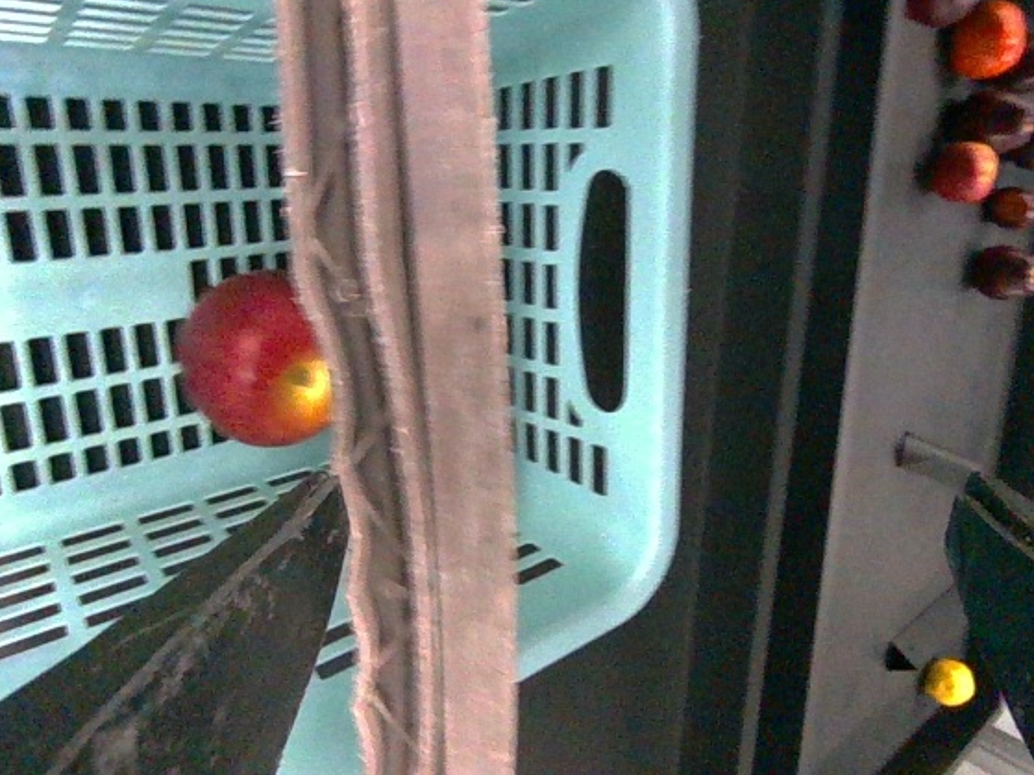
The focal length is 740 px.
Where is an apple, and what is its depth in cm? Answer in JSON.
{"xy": [256, 372], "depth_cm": 30.6}
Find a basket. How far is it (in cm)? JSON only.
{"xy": [137, 174], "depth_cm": 32.8}
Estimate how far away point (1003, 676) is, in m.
0.089
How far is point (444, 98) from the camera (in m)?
0.100
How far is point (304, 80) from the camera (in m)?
0.095
